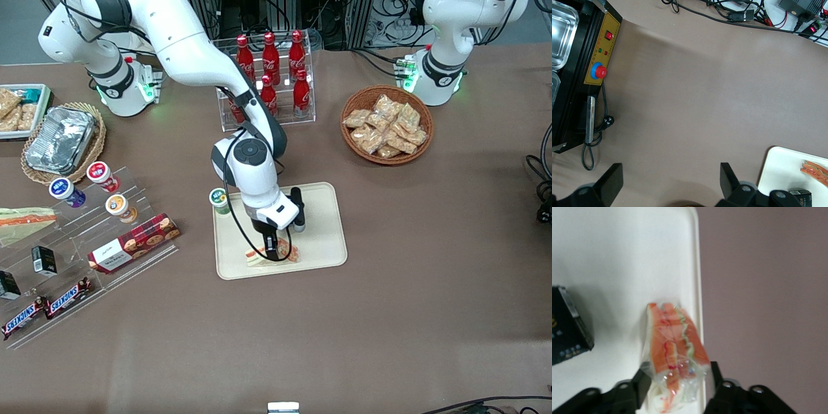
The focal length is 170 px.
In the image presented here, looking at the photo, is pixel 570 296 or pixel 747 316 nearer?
pixel 570 296

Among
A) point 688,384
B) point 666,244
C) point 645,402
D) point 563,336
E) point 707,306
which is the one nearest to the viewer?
point 688,384

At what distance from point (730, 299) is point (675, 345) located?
14.6cm

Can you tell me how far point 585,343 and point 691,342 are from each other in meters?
0.108

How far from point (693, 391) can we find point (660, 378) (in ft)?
0.100

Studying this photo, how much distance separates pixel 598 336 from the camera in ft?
0.655

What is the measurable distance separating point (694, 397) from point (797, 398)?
0.958 ft

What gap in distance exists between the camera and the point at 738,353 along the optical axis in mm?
270

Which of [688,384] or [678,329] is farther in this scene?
[678,329]

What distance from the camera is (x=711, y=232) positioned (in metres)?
0.243

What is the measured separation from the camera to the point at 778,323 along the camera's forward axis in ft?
0.971

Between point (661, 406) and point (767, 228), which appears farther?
point (767, 228)

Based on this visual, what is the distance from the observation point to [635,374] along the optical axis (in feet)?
0.401

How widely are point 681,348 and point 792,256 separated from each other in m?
0.279

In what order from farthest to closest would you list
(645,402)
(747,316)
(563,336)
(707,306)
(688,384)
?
1. (747,316)
2. (707,306)
3. (645,402)
4. (563,336)
5. (688,384)

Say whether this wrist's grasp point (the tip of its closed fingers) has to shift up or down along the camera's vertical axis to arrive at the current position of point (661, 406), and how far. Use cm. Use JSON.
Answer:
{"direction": "down", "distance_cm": 2.5}

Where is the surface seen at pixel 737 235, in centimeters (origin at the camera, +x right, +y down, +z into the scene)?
(7.1, -11.8, 25.8)

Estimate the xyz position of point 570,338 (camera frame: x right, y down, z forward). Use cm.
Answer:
(-11.8, 2.7, 16.1)

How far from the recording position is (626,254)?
0.205m

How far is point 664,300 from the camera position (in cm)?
22.3

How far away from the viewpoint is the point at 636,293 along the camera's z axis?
0.694 ft

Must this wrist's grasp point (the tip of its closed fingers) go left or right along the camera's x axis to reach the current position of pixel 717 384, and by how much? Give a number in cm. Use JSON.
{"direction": "right", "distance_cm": 2.7}

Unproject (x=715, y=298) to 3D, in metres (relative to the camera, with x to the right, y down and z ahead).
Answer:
(0.036, -0.019, 0.251)

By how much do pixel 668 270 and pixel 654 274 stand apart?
0.75 inches

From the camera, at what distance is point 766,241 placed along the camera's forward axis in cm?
27.7

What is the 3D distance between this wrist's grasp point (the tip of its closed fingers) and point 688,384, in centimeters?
2.8

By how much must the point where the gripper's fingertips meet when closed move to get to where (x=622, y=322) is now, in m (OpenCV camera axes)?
(-0.077, -0.038, 0.053)
